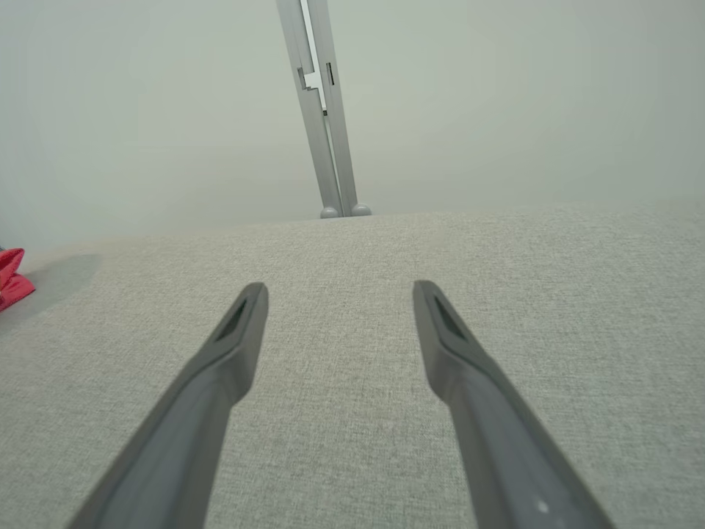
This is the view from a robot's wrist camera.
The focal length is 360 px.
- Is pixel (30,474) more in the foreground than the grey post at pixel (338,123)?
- Yep.
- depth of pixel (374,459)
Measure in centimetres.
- Around 18 centimetres.
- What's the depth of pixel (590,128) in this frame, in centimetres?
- Around 61 centimetres.
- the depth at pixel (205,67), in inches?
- Around 25 inches.
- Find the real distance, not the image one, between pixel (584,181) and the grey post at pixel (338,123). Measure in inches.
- Around 18 inches.
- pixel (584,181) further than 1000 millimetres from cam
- Nope.
